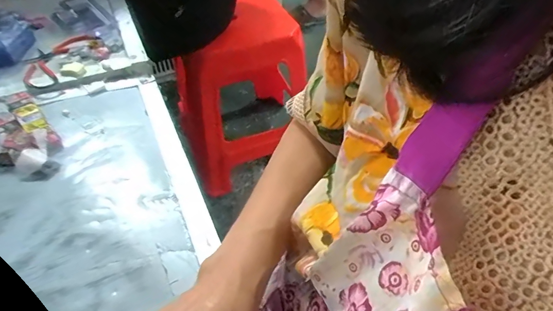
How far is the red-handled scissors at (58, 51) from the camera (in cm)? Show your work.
Edges: (25, 85), (93, 35)
Actual size across the view ≈ 11.9 cm
Size in pixels = sqrt((93 - 25)^2 + (85 - 35)^2) = 84 px
Focal length ≈ 380 px
Depth = focal length * actual size / size in pixels = 380 * 11.9 / 84 = 53.8 cm
